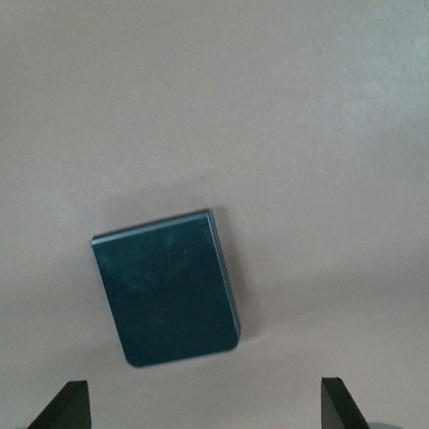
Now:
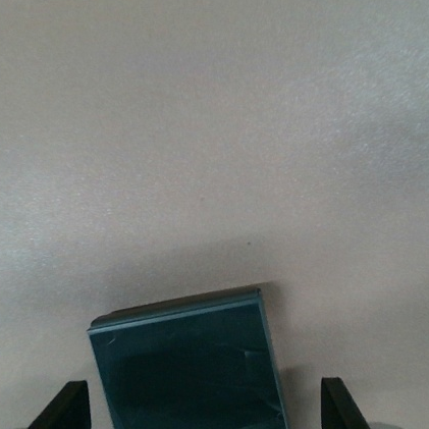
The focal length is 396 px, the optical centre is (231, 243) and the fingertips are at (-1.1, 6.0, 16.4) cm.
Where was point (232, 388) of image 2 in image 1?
[193, 279]
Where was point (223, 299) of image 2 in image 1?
[184, 215]
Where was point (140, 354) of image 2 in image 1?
[128, 256]
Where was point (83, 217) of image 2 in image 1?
[84, 164]
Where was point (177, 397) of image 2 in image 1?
[155, 287]
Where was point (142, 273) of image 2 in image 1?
[127, 203]
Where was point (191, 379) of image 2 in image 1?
[164, 273]
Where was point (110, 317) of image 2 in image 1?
[106, 234]
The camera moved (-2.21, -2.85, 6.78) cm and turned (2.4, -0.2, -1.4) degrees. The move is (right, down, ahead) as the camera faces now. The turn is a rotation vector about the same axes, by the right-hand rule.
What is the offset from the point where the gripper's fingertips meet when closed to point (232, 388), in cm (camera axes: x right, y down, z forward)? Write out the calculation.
Match in image 1: (193, 279)
Lens distortion: small
With the camera's turn undone = (193, 279) rotated by (-2.4, 0.2, 1.4) degrees = (193, 295)
Shift in y = 295 − 388 = -93 px
Pixels from centre = 295 − 243 = 52 px
Depth = (focal length × move down − pixels from centre × move ahead) ÷ shift = (396 × (-2.85) − 52 × 6.78) ÷ (-93) = (-1128.6 − 352.56) ÷ (-93) = -1481.16 ÷ (-93) = 15.9 cm
Right of the camera = (x − centre x) × depth ÷ focal length = (232 − 231) × 15.9 ÷ 396 = 0.0 cm
Down from the camera = (y − centre y) × depth ÷ focal length = (388 − 243) × 15.9 ÷ 396 = 5.8 cm
Offset = (right, down, depth) − fingertips = (0.0, 5.8, 15.9) − (-1.1, 6.0, 16.4) = (1.1, -0.2, -0.5) cm
If I closed now, would that point be between the fingertips? yes
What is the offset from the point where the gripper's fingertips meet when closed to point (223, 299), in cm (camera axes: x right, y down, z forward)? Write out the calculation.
Match in image 1: (184, 215)
Lens distortion: small
With the camera's turn undone = (184, 215) rotated by (-2.4, 0.2, 1.4) degrees = (186, 231)
Shift in y = 231 − 299 = -68 px
Pixels from centre = 231 − 243 = -12 px
Depth = (focal length × move down − pixels from centre × move ahead) ÷ shift = (396 × (-2.85) − (-12) × 6.78) ÷ (-68) = (-1128.6 − (-81.36)) ÷ (-68) = -1047.24 ÷ (-68) = 15.4 cm
Right of the camera = (x − centre x) × depth ÷ focal length = (223 − 231) × 15.4 ÷ 396 = -0.3 cm
Down from the camera = (y − centre y) × depth ÷ focal length = (299 − 243) × 15.4 ÷ 396 = 2.2 cm
Offset = (right, down, depth) − fingertips = (-0.3, 2.2, 15.4) − (-1.1, 6.0, 16.4) = (0.8, -3.8, -1.0) cm
If I closed now, would that point be between the fingertips? no
